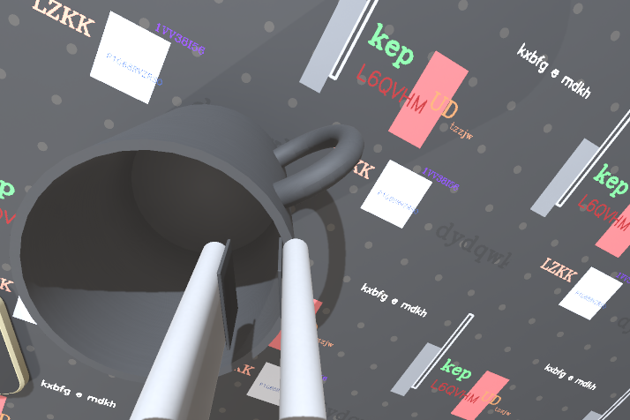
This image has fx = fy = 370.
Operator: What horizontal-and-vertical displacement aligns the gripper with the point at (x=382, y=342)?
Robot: About 7.2 cm right and 12.8 cm down.
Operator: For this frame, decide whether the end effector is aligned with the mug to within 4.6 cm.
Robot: no
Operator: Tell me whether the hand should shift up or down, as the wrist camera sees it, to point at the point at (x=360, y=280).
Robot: Shift down.
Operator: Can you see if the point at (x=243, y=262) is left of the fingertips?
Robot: yes
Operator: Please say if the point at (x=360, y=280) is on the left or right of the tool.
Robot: Hmm, right.
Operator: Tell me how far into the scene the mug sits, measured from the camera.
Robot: Around 21.2 cm.
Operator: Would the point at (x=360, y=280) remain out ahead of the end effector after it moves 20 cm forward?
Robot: no
